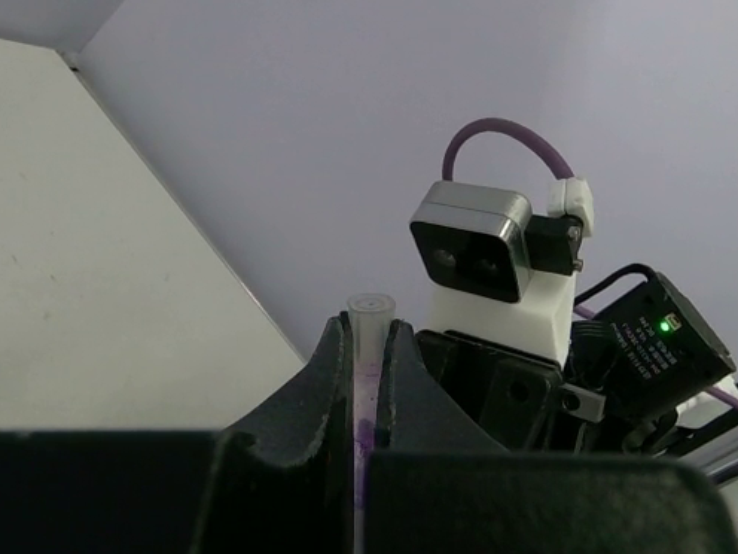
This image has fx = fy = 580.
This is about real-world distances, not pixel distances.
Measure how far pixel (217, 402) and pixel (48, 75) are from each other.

19.0 inches

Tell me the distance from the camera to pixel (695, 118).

27.2 inches

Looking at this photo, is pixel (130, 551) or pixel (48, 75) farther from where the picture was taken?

Pixel (48, 75)

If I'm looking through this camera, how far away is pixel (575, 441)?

8.5 inches

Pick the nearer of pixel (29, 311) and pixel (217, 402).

Pixel (29, 311)

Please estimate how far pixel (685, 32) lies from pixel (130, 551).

32.1 inches

